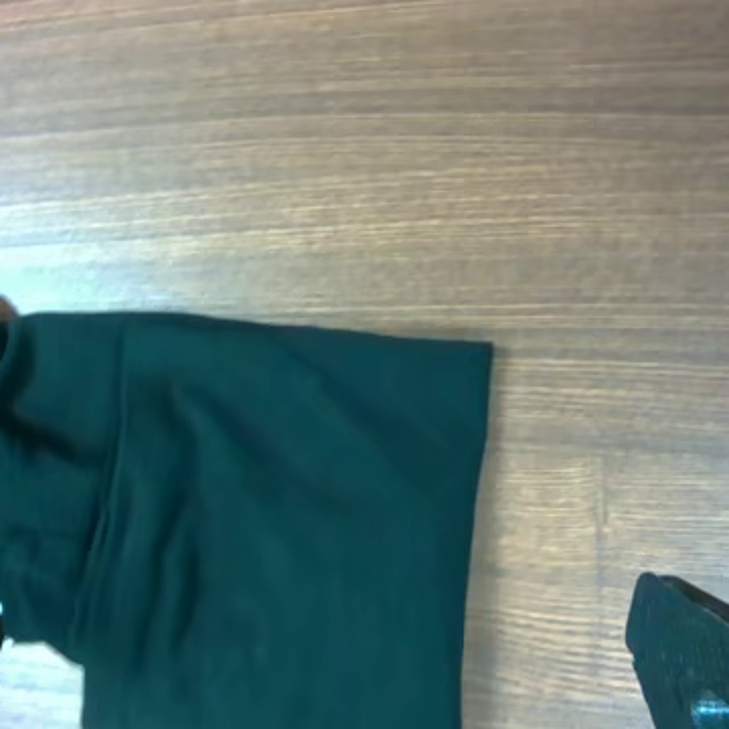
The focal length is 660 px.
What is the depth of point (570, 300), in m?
0.309
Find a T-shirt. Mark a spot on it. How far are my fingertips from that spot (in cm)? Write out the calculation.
Where the fingertips would meet: pixel (326, 603), depth ~ 9.5 cm
T-shirt: pixel (197, 474), depth ~ 32.5 cm
Ahead = object depth - fingertip depth = 32.5 - 9.5 = 23.0 cm
Right of the fingertips ~ -6.4 cm
Down from the fingertips ~ 2.1 cm
Distance = sqrt(ahead**2 + right**2 + down**2) = sqrt(23.0**2 + (-6.4)**2 + 2.1**2) = 24.0 cm
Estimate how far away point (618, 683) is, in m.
0.275
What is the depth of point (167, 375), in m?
0.335
